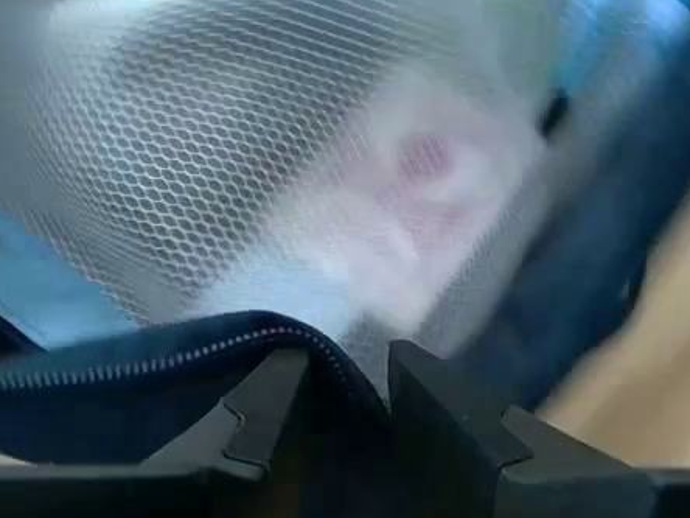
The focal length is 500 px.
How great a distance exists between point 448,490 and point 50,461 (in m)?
0.093

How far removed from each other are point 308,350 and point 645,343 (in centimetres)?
16.2

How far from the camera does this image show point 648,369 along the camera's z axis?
0.649 feet

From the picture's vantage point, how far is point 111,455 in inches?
4.31

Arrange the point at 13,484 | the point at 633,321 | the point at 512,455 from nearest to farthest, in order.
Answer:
the point at 13,484 → the point at 512,455 → the point at 633,321

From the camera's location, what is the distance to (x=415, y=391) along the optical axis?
0.082 meters

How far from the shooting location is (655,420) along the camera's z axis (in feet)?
0.626

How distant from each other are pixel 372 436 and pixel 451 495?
0.038m

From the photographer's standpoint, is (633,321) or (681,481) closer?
(681,481)

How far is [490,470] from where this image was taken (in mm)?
59

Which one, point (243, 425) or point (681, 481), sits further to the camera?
point (243, 425)

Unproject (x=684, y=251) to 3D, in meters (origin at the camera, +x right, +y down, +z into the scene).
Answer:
(0.138, -0.003, 0.217)

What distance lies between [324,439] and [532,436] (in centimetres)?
5.1

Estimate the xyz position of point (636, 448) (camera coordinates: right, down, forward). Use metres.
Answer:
(0.104, 0.068, 0.187)

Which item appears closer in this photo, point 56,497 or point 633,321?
point 56,497

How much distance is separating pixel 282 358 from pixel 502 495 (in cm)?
4.5

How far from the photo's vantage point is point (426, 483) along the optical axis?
0.080 metres

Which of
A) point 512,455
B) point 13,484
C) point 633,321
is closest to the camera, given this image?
point 13,484

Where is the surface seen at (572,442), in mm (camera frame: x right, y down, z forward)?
(28, 23, 65)

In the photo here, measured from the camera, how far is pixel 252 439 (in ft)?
0.198

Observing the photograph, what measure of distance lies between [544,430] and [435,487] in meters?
0.019

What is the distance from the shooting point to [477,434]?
0.065 metres

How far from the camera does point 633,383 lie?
0.195 meters
